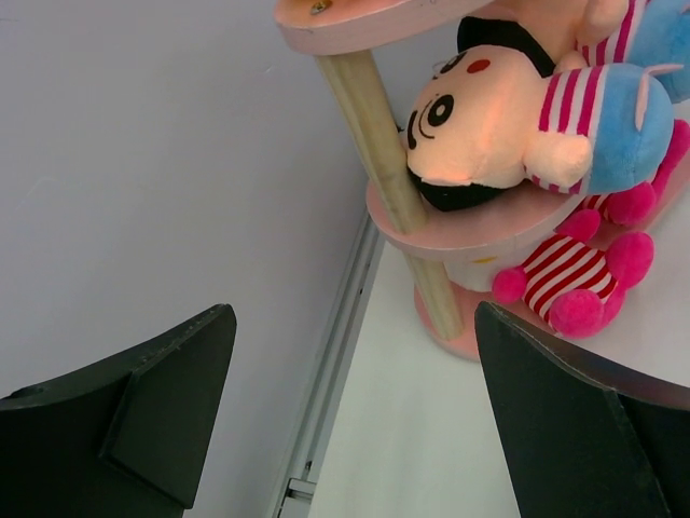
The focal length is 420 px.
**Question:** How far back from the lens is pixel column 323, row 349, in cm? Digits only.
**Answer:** 56.3

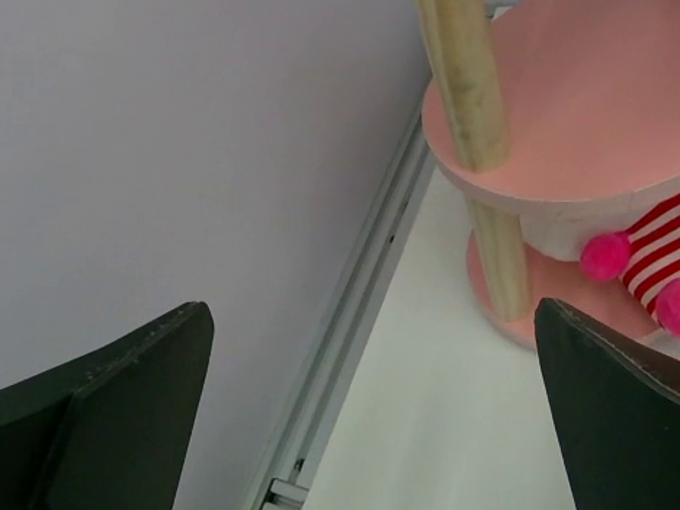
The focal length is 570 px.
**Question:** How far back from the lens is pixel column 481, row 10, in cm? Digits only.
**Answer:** 23.5

